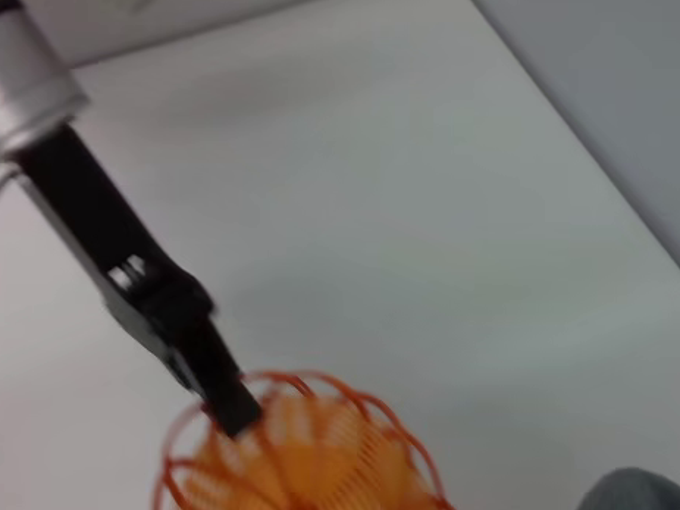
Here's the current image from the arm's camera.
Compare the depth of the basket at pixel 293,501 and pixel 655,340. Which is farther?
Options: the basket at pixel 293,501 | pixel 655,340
pixel 655,340

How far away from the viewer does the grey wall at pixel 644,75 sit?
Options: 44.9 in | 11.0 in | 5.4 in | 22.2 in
22.2 in

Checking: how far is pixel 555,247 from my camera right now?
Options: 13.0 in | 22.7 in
22.7 in

